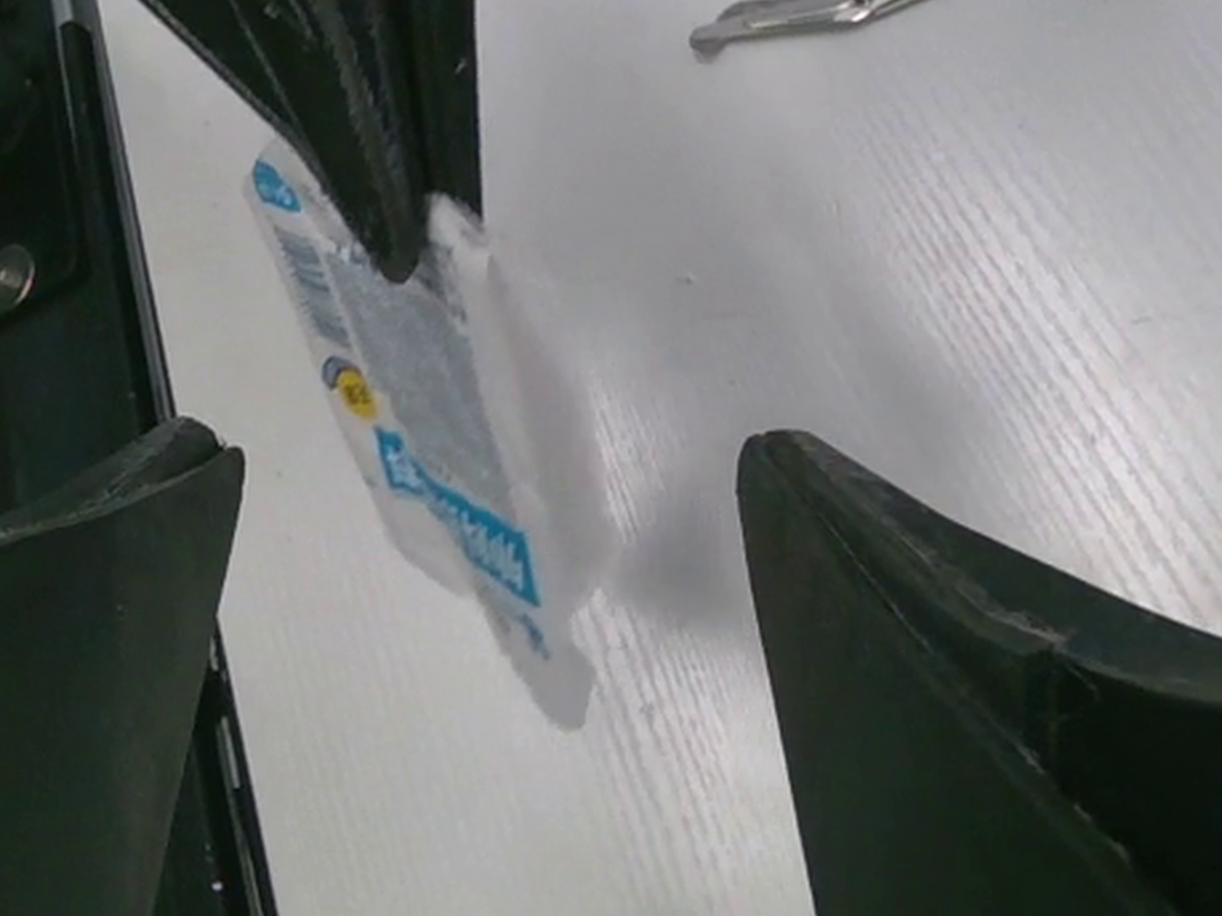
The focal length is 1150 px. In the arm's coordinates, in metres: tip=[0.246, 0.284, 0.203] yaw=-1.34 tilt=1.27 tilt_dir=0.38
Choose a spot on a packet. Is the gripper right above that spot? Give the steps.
Packet: pixel (408, 379)
Where the gripper would land: (795, 613)
Gap right in the image ≈ -0.034 m
Gap up in the image ≈ 0.025 m
Image right, in the arm's axes = (cos(yaw), sin(yaw)) = (cos(-1.34), sin(-1.34)) = (0.229, -0.973)
Image up, in the arm's axes = (-sin(yaw), cos(yaw)) = (0.973, 0.229)
Move = gap right × image right + gap up × image up = -0.034 × (0.229, -0.973) + 0.025 × (0.973, 0.229) = (0.017, 0.039) m
Target = tip + move = (0.246, 0.284) + (0.017, 0.039) = (0.263, 0.323) m
Length of the move = √(0.017² + 0.039²) = 0.043 m
Lined up (within 0.02 m)? 0.043 ≥ 0.02, so no
